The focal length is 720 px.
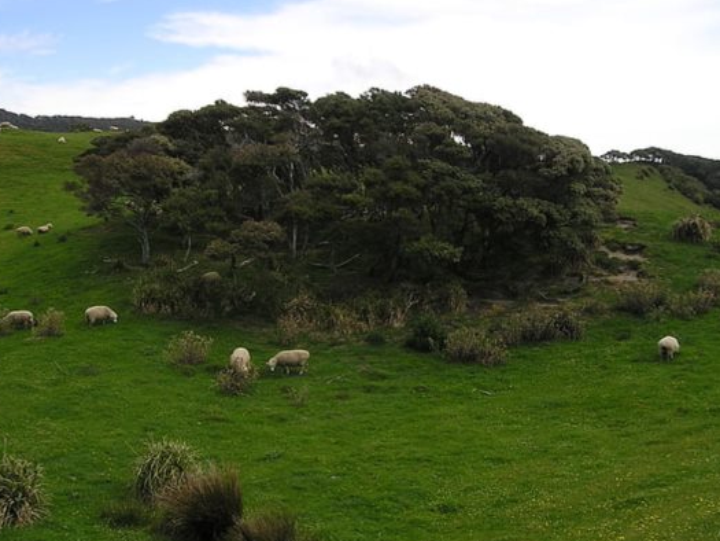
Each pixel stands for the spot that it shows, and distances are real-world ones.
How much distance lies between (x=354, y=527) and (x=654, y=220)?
128ft

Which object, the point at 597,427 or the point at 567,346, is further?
the point at 567,346

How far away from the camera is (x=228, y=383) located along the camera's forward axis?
89.8 feet

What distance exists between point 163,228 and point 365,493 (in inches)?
1202

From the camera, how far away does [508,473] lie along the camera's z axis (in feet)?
66.7

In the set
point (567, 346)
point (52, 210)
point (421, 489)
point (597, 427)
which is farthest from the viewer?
point (52, 210)

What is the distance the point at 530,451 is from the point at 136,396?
14.0m

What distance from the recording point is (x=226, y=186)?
40.0m

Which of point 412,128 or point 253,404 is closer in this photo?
point 253,404

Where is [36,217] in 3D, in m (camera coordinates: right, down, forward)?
(-26.25, -4.29, 58.10)

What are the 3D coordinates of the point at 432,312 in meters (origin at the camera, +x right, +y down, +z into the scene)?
(3.53, 2.02, 35.45)

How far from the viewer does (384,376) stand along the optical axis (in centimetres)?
2980

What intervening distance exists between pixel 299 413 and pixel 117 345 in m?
11.0

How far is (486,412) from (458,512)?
303 inches

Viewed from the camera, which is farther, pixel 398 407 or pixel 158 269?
pixel 158 269

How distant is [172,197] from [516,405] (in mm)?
21855

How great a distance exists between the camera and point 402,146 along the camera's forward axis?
133ft

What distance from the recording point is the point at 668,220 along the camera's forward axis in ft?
164

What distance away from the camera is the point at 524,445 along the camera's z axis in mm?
22400

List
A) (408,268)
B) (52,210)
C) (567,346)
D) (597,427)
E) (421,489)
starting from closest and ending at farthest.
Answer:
(421,489)
(597,427)
(567,346)
(408,268)
(52,210)

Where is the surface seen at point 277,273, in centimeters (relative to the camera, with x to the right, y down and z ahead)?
(-430, 17, 3776)

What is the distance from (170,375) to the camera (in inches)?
1142

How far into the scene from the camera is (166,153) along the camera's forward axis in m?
45.2
